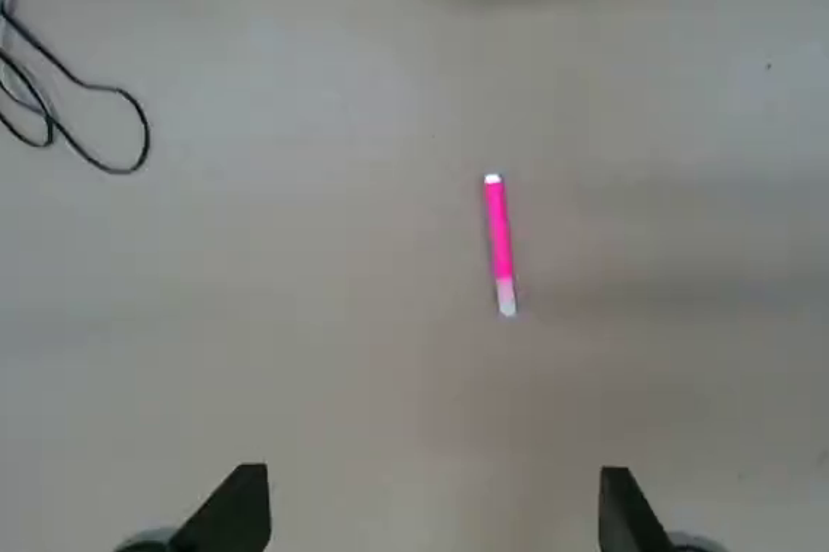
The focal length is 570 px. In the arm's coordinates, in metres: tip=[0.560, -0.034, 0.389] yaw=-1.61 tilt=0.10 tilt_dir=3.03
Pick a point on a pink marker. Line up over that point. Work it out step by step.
Pink marker: pixel (499, 225)
Going straight down, the gripper lands at: (469, 252)
Gap right in the picture ≈ 0.028 m
Gap up in the picture ≈ 0.025 m
Picture right, in the arm's axes = (cos(yaw), sin(yaw)) = (cos(-1.61), sin(-1.61)) = (-0.039, -0.999)
Picture up, in the arm's axes = (-sin(yaw), cos(yaw)) = (0.999, -0.039)
Move = gap right × picture right + gap up × picture up = 0.028 × (-0.039, -0.999) + 0.025 × (0.999, -0.039) = (0.024, -0.029) m
Goal = tip + move = (0.560, -0.034) + (0.024, -0.029) = (0.584, -0.063) m
Length of the move = √(0.024² + (-0.029)²) = 0.038 m
Lined up before the move (within 0.02 m)? 0.038 ≥ 0.02, so no
